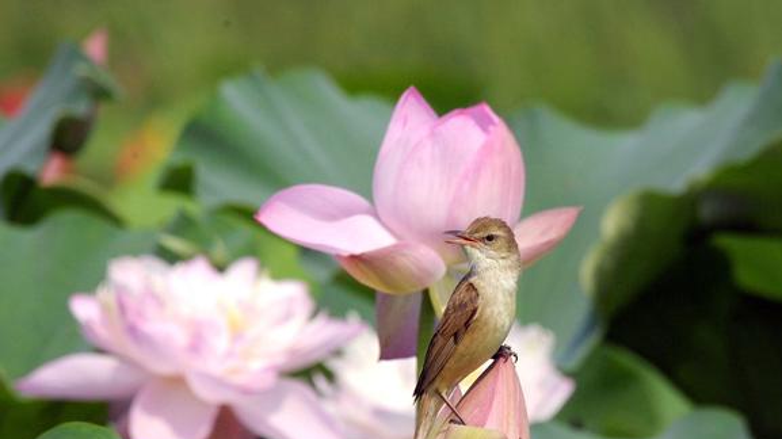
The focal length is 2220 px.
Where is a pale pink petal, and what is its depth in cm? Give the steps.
Pixel: (324, 220)
Endpoints: (262, 206), (393, 237)
Size in pixels = √((393 − 262)² + (237 − 206)²) = 135 px
Actual size ≈ 8.5 cm
Distance from the camera = focal length × actual size / size in pixels = 2220 × 8.5 / 135 = 139.8 cm
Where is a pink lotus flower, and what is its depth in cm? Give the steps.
Pixel: (202, 362)
Endpoints: (39, 367), (332, 419)
Size in pixels = √((332 − 39)² + (419 − 367)²) = 298 px
Actual size ≈ 24.9 cm
Distance from the camera = focal length × actual size / size in pixels = 2220 × 24.9 / 298 = 185.5 cm
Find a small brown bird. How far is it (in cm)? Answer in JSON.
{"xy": [466, 325], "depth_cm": 131.7}
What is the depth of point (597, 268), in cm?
261.0
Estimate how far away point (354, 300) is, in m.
2.59
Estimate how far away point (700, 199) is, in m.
2.67
